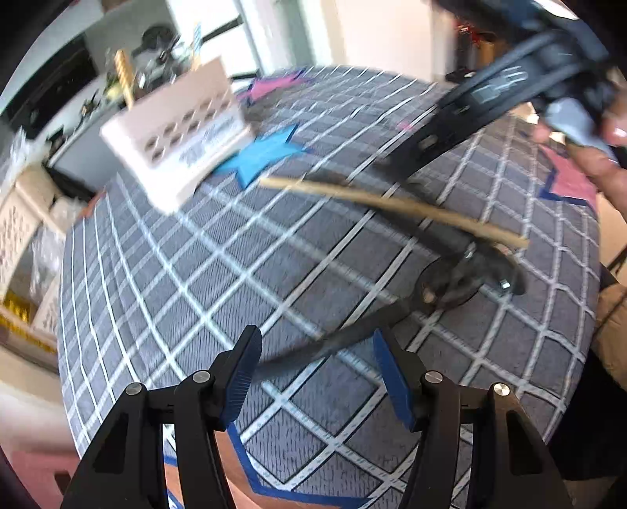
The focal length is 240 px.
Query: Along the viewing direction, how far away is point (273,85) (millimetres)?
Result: 430 millimetres.
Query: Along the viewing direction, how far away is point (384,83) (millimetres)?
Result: 330 millimetres.
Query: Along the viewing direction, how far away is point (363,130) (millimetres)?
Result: 244 millimetres.
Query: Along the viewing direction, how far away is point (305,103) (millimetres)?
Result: 320 millimetres.
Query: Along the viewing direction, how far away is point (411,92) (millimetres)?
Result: 297 millimetres.
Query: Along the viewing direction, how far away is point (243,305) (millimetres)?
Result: 158 millimetres.
